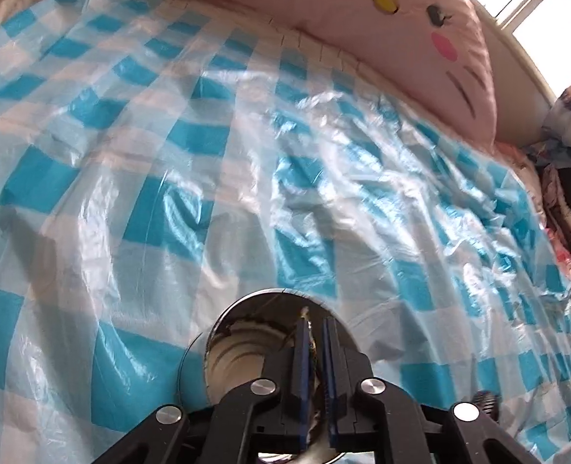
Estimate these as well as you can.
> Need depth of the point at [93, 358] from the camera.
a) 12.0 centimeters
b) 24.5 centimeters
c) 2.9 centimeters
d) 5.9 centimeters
a
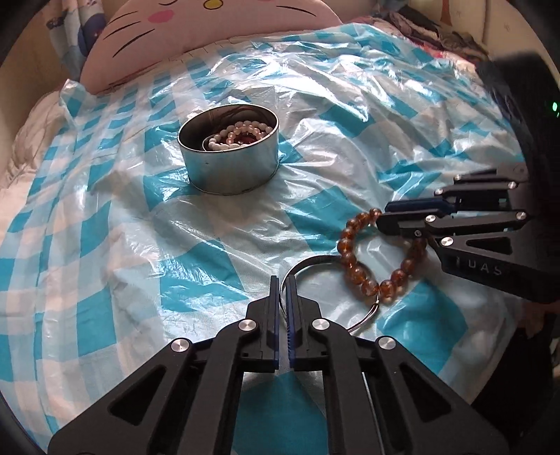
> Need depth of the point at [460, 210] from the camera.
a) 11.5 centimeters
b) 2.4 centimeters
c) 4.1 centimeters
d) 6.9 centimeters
a
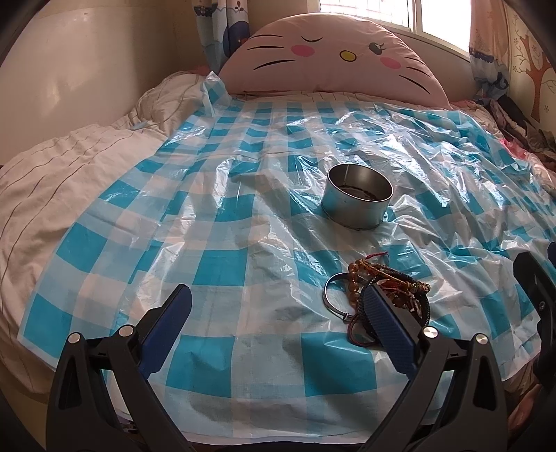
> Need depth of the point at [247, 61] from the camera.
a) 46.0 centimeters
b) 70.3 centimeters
b
